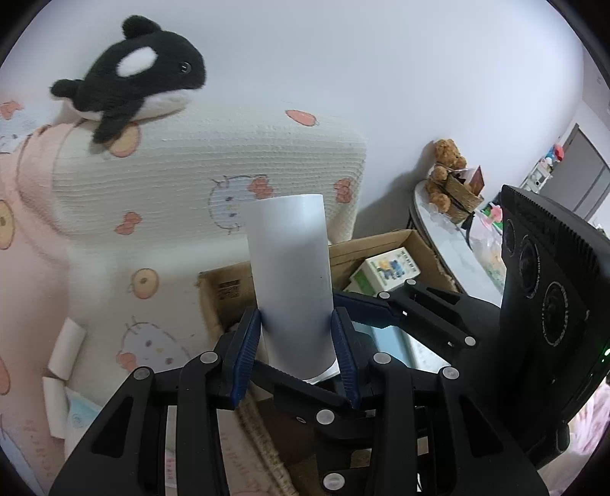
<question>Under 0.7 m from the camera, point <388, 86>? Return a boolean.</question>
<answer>true</answer>
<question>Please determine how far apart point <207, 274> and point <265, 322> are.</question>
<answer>around 0.095 m</answer>
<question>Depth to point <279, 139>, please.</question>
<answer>around 0.309 m</answer>
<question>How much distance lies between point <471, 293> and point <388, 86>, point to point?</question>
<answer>around 0.561 m</answer>
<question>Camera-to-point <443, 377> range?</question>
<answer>around 0.064 m</answer>
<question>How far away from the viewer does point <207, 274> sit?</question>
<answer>around 0.190 m</answer>
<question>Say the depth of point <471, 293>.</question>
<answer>around 0.502 m</answer>
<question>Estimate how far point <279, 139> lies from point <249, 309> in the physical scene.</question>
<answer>around 0.271 m</answer>
